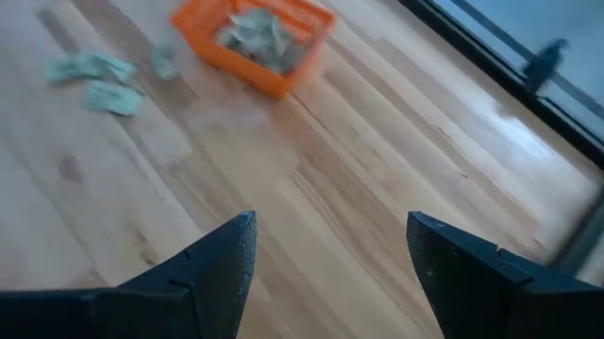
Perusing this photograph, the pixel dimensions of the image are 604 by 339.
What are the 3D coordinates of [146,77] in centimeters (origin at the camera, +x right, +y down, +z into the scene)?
(-18.7, -11.0, 36.0)

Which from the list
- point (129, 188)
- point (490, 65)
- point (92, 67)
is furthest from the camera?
point (490, 65)

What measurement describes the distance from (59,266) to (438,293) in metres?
0.331

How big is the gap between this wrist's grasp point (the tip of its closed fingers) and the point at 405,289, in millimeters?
233

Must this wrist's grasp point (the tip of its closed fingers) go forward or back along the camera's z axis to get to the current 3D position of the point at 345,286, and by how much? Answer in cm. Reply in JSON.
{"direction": "forward", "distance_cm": 18.8}

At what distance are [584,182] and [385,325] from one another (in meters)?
0.299

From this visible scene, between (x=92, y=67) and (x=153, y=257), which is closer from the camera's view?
(x=153, y=257)

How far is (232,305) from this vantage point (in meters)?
0.082

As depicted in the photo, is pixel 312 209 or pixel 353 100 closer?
pixel 312 209

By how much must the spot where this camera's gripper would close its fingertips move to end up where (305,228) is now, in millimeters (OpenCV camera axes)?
(-11, 40, 205)

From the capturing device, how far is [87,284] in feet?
0.907

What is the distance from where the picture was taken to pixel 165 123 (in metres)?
0.341

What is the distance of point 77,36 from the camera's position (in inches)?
14.64

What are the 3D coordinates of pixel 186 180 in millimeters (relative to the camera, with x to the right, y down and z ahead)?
(-124, 10, 320)

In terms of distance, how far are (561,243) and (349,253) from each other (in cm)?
23.7

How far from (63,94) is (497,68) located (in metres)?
0.529

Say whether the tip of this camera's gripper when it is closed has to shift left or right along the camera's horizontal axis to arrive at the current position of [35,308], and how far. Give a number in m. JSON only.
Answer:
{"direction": "left", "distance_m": 0.042}

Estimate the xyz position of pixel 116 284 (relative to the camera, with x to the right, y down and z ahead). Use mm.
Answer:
(-173, 105, 279)

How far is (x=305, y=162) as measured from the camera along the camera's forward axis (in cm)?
34.0

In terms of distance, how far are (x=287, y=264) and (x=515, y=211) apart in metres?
0.261

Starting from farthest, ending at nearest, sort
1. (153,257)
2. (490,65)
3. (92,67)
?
(490,65) > (92,67) > (153,257)

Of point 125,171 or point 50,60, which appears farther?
point 50,60

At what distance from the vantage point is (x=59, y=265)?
0.918 feet

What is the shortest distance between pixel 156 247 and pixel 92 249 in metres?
0.058

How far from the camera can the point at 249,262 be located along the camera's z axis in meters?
0.096

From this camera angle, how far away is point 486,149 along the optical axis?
367mm

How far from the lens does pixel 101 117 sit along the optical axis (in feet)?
1.104
